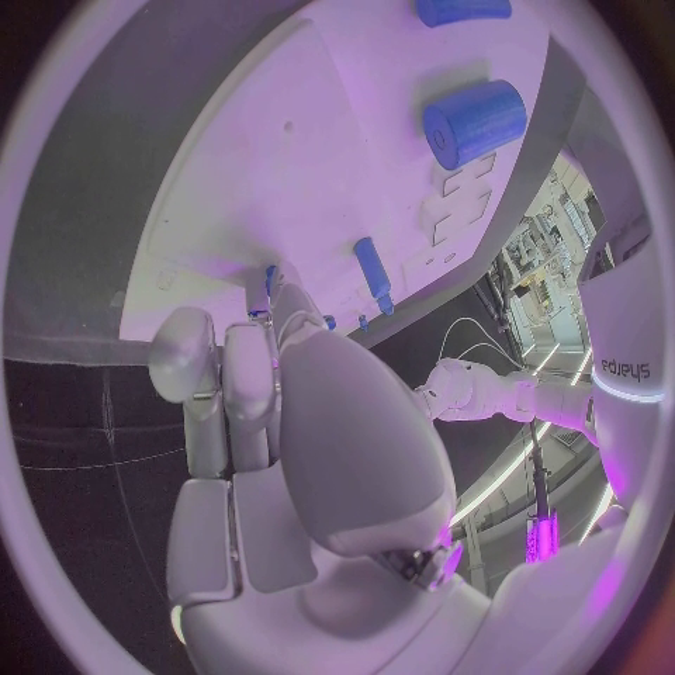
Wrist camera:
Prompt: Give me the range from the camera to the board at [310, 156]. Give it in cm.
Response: 8.3 centimetres

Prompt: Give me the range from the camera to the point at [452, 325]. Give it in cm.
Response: 69.1 centimetres

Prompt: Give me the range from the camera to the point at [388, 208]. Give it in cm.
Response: 13.7 centimetres

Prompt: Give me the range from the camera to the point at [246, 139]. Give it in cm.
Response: 6.3 centimetres

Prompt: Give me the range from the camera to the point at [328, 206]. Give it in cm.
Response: 11.5 centimetres

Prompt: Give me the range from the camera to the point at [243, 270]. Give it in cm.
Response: 13.1 centimetres

